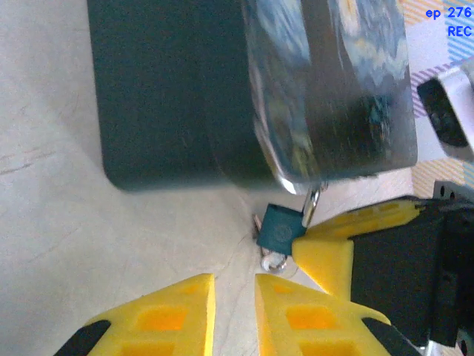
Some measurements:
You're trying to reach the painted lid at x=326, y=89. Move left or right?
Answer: Right
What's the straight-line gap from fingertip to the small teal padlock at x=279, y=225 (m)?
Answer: Roughly 0.073 metres
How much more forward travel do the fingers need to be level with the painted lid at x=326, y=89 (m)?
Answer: Roughly 0.019 metres
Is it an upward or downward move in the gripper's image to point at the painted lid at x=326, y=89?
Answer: Up
